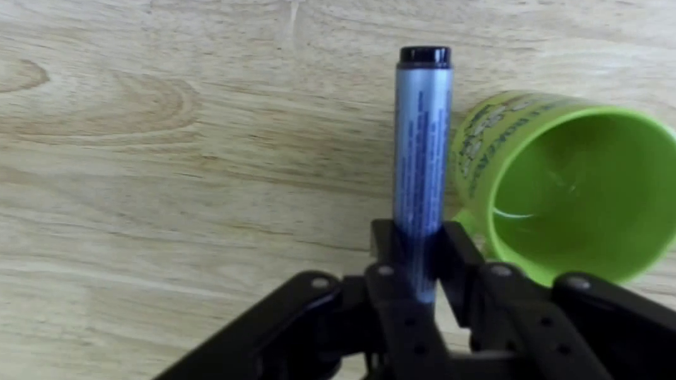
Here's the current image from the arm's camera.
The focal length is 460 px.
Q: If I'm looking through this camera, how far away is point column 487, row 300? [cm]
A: 11.9 cm
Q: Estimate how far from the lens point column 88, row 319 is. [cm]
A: 33.9 cm
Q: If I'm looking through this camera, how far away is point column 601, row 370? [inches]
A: 3.2 in
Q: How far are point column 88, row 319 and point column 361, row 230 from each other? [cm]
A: 21.4 cm
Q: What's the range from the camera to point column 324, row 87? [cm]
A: 28.1 cm
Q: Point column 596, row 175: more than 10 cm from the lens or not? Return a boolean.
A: true
